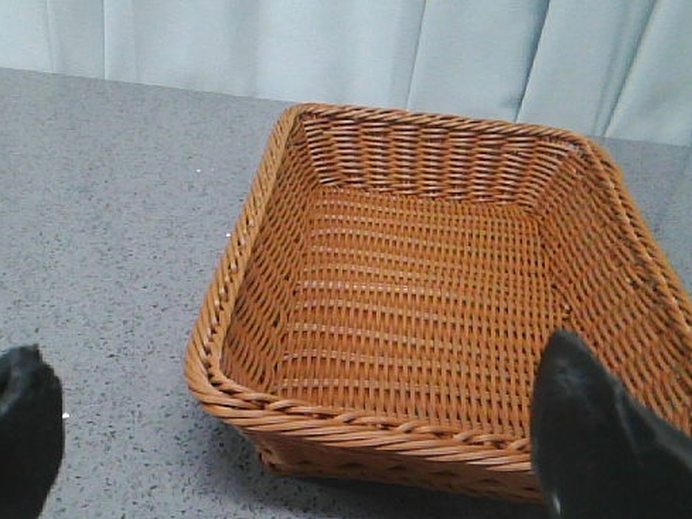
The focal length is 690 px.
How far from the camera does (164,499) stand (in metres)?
0.306

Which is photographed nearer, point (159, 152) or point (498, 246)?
point (498, 246)

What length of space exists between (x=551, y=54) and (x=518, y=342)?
0.380 meters

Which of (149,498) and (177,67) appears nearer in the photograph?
(149,498)

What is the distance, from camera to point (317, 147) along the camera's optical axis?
53.9cm

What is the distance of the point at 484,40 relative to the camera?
0.680 m

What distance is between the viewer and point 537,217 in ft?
1.752

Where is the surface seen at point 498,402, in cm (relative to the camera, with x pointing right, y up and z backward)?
(8.0, -7.5, -36.8)

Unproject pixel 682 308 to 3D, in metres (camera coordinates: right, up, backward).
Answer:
(0.170, -0.025, -0.361)

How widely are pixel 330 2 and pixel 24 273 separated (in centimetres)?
40.3

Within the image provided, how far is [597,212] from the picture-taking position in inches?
18.25

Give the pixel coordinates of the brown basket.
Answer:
(428, 419)

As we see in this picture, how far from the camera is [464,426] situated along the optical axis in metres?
0.351

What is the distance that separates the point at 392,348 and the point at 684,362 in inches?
5.70

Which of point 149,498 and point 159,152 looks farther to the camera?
point 159,152

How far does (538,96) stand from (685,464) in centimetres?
68.0

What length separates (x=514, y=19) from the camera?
0.671 metres

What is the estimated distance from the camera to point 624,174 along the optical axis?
2.160ft
